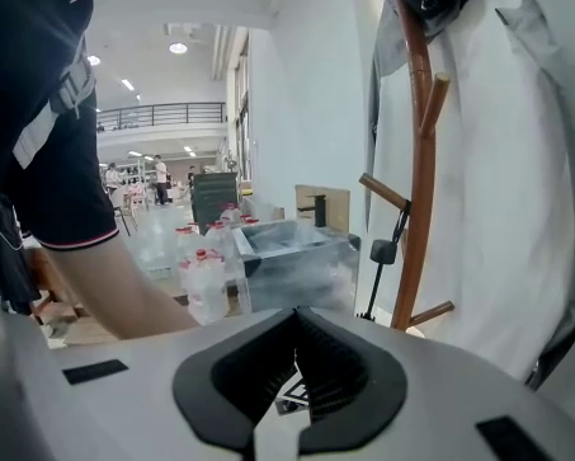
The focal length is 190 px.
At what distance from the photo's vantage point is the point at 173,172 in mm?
5446

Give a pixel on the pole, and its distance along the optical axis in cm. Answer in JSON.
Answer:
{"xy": [416, 165], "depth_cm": 22.4}

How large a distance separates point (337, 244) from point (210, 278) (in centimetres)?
90.7

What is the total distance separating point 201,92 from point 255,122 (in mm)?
4232

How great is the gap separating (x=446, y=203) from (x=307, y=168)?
3.385ft

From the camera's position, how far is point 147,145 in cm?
499.4

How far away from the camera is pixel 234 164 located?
4.589 m

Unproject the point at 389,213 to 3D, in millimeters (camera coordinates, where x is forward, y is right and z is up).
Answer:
(382, 219, 33)

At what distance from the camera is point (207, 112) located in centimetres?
511.8

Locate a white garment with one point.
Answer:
(500,192)

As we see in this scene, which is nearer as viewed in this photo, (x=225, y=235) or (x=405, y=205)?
(x=405, y=205)

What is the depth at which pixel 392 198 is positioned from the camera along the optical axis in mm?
251

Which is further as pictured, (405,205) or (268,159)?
(268,159)

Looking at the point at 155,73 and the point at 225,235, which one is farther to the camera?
the point at 155,73

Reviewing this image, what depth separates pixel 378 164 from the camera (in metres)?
0.380

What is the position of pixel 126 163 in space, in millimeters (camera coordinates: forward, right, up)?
(4963, -5215, 2033)

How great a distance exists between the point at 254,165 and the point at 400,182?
2510 mm

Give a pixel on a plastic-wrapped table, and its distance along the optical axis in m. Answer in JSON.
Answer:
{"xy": [297, 254], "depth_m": 0.719}

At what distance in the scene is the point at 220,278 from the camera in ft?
4.265

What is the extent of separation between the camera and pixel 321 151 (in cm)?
100.4
